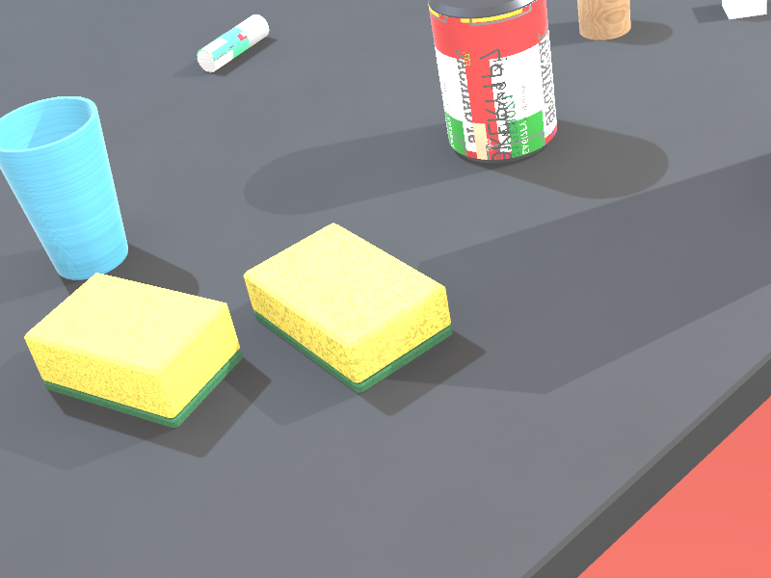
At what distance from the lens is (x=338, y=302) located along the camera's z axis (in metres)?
0.626

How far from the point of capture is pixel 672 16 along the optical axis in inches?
36.05

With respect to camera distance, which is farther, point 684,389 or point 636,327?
point 636,327

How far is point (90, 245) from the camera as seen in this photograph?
733 millimetres

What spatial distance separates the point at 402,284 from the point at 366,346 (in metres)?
0.046

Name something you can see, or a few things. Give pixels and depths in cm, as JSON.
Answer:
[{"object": "cup", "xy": [65, 183], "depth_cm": 70.1}]

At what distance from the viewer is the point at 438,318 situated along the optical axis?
0.629 m

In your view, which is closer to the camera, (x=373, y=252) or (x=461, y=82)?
(x=373, y=252)

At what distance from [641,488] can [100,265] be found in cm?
37.6

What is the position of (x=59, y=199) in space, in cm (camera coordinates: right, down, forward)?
(-19.6, -5.4, 70.7)

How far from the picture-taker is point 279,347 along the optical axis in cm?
65.8

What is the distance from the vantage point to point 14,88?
1.014 m

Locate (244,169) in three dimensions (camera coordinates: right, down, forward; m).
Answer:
(-0.100, -0.085, 0.831)

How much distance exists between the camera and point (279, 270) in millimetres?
661

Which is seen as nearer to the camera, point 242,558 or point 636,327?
point 242,558

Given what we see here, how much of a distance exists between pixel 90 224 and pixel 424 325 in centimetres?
23.4

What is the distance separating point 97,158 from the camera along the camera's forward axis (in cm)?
71.2

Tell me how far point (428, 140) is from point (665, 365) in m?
0.291
